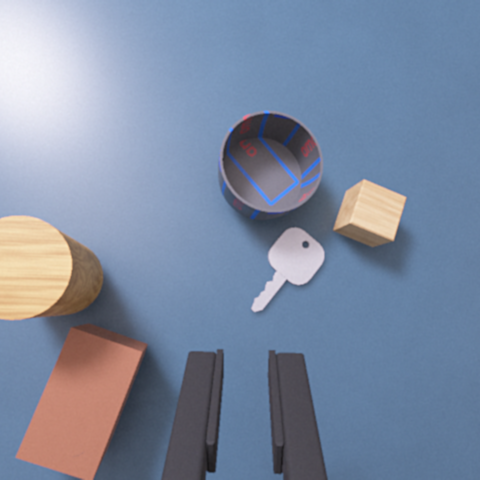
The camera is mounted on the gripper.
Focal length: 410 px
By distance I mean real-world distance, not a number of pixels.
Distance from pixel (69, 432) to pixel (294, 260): 11.8 centimetres
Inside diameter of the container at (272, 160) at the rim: 4.4 centimetres
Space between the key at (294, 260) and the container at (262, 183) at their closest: 0.7 centimetres
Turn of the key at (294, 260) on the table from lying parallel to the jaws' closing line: 51 deg
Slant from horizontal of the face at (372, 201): 0 deg
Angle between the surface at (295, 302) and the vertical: 90 deg
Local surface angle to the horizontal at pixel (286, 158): 1 deg
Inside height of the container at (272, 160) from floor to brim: 2.4 centimetres
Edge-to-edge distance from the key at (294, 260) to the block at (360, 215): 1.1 centimetres
